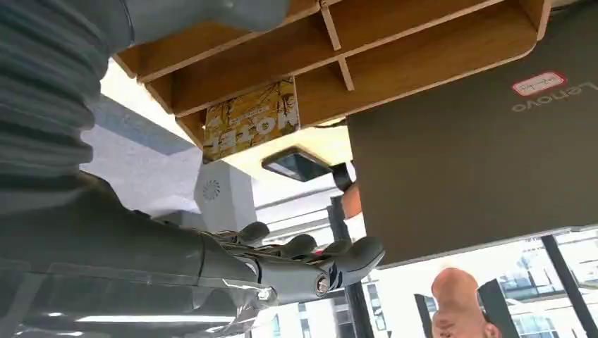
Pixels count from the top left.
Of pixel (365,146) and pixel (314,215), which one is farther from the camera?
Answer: pixel (314,215)
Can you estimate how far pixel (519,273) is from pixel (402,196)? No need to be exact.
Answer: 329cm
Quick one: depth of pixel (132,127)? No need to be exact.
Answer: 165cm
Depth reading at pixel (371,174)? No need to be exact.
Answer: 28cm
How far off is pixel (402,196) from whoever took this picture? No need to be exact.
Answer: 25cm
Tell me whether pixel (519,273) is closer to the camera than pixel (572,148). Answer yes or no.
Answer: no
